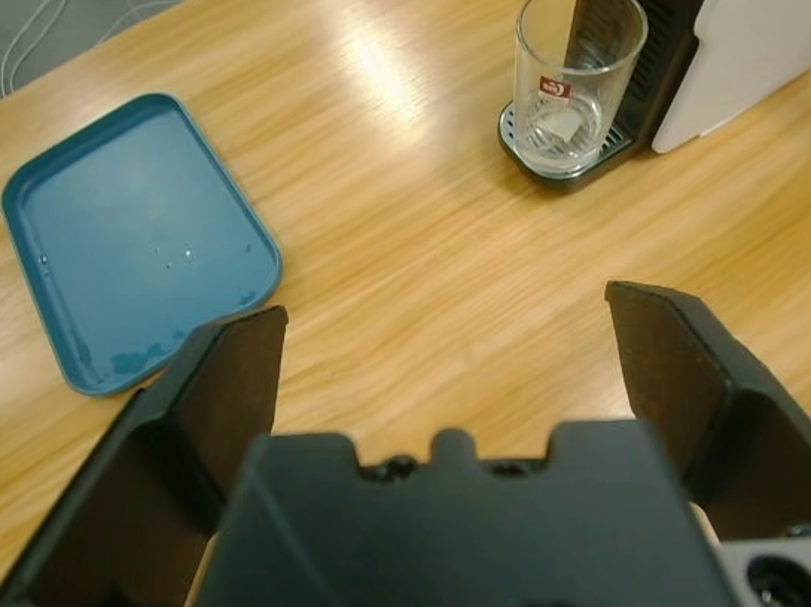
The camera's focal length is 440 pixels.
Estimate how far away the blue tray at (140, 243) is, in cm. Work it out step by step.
Physical size ≈ 17.2 cm
Edges: (34, 302), (231, 178)
Size in the image = √((231 − 34)² + (302 − 178)²) = 233 px
Depth = focal length × physical size / size in the image = 440 × 17.2 / 233 = 32.5 cm
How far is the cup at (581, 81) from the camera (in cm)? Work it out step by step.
Physical size ≈ 6.7 cm
Edges: (517, 55), (620, 97)
Size in the image = √((620 − 517)² + (97 − 55)²) = 111 px
Depth = focal length × physical size / size in the image = 440 × 6.7 / 111 = 26.6 cm
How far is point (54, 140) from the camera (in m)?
0.387
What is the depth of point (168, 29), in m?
0.422
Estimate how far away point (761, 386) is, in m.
0.073
